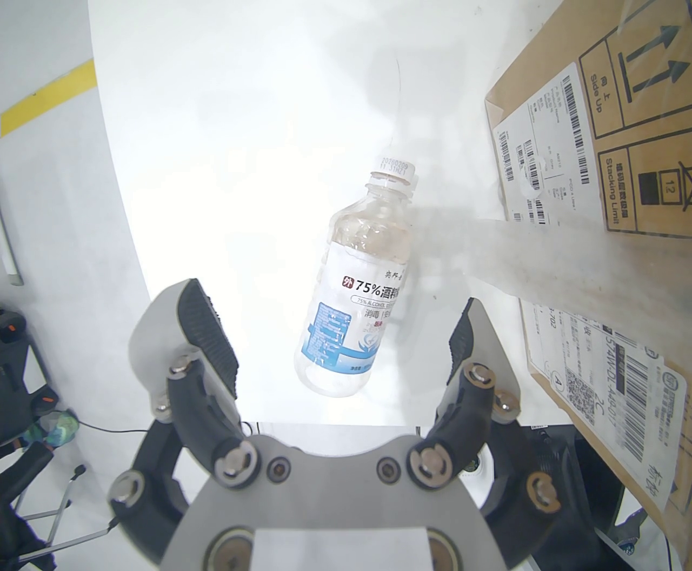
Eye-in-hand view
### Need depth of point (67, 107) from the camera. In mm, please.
879

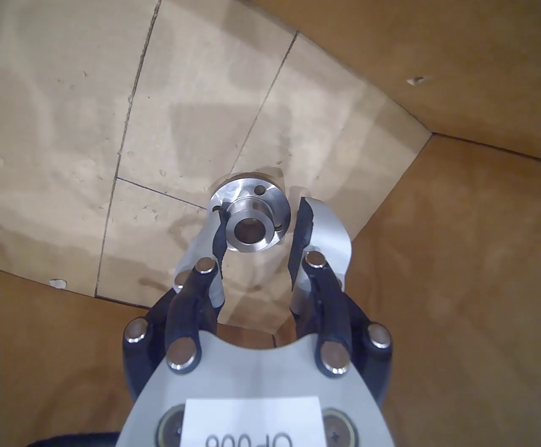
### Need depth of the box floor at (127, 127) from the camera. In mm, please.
107

